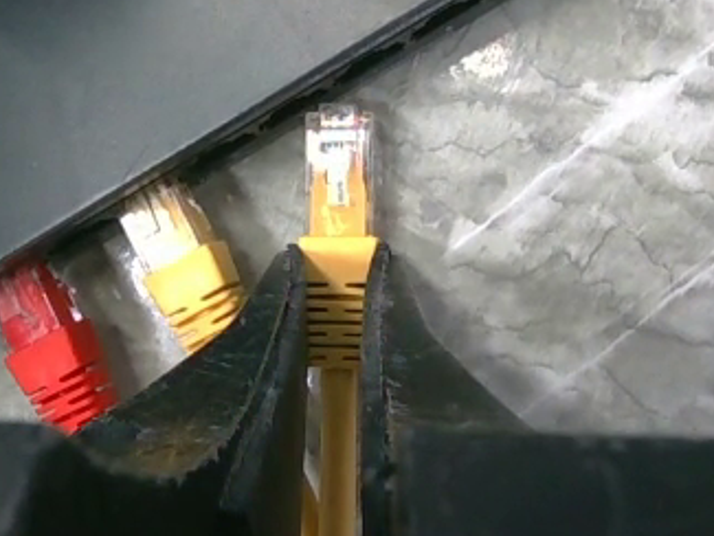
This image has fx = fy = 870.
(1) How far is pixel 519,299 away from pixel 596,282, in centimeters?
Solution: 1.3 cm
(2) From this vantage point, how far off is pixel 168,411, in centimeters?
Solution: 8.4 cm
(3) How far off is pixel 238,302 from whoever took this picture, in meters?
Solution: 0.149 m
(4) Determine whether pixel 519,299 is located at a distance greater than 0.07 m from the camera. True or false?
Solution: true
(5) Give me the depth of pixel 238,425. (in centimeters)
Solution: 8.1 cm
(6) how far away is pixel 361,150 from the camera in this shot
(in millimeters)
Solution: 142 mm
